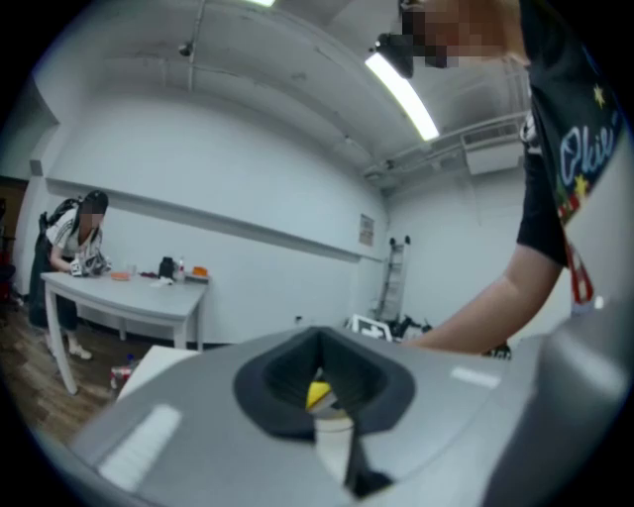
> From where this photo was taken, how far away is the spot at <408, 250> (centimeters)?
Roughly 247.0 centimeters.
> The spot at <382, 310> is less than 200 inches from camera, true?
yes
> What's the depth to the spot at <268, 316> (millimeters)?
Estimated at 1679 millimeters.
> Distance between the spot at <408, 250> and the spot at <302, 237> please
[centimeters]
Looks like 193.3 centimeters.
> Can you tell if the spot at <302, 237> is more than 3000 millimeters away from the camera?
no
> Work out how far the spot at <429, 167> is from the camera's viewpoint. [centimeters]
The camera is 231.8 centimeters from the spot at <429, 167>.
